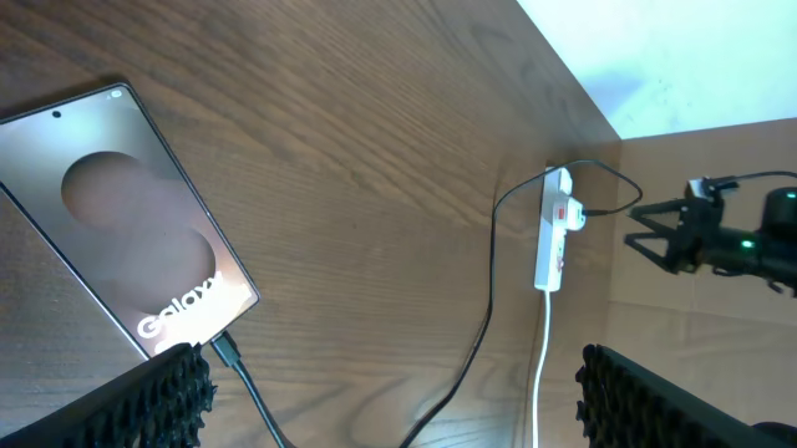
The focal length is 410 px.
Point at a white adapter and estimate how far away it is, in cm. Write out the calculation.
Location: (563, 218)
Opposite edges: (556, 290), (566, 171)
Size in pixels = √((566 − 556)² + (290 − 171)²) = 119 px
True size ≈ 19.8 cm
Distance from the camera = focal length × true size ÷ size in pixels = 410 × 19.8 ÷ 119 = 68.2 cm
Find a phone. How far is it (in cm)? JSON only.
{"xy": [95, 182], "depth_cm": 21.9}
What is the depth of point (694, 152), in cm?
91.0
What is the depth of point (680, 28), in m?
0.611
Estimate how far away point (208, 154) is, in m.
0.272
